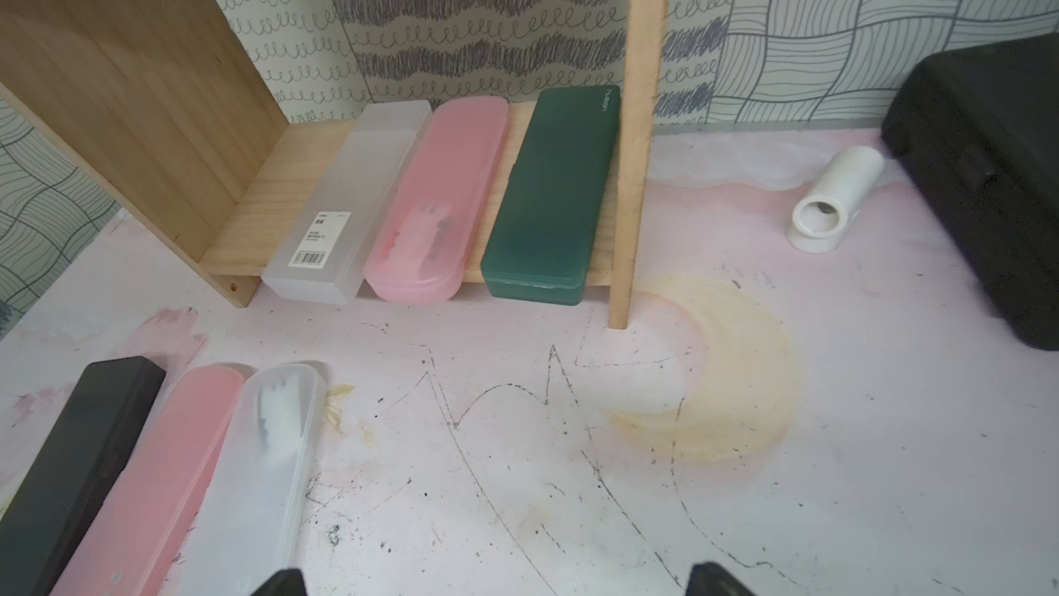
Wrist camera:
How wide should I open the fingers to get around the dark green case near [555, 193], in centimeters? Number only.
7.3
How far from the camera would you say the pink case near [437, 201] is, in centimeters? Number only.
32.4
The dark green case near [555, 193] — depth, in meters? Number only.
0.293
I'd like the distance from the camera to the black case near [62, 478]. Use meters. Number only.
0.339
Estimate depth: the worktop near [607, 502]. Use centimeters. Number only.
27.0
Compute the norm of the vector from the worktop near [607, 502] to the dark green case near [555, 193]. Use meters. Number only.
0.202
